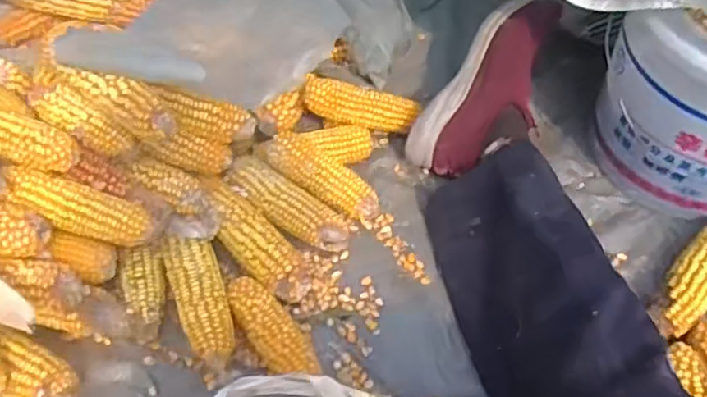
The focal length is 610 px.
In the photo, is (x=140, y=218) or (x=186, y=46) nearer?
(x=140, y=218)

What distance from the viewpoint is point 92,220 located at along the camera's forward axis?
22.49 inches

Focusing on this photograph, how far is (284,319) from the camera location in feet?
1.909

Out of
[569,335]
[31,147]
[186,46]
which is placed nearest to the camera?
[569,335]

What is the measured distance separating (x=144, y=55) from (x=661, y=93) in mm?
502

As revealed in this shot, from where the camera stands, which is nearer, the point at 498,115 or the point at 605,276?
the point at 605,276

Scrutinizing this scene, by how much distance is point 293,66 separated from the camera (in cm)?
65.5

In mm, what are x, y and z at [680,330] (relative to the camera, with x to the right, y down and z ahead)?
(325, 132, 604)

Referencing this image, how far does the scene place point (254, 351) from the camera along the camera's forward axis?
58.6 centimetres

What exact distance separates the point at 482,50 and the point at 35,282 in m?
0.517

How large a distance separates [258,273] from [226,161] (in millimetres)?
133

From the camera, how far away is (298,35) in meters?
0.663

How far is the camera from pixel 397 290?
2.093 feet

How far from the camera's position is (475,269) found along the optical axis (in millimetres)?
620

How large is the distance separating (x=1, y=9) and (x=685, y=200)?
2.904 ft

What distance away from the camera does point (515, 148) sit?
0.651m

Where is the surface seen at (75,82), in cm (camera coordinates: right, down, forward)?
(-27.9, -11.7, 61.5)

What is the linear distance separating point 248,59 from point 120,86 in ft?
0.457

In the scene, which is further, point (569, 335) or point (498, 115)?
point (498, 115)

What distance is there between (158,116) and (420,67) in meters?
0.394

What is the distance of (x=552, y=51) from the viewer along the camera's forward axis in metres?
0.829

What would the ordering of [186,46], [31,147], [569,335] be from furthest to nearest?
[186,46] → [31,147] → [569,335]

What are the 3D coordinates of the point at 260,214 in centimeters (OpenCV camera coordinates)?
(-10.0, 1.7, 66.1)
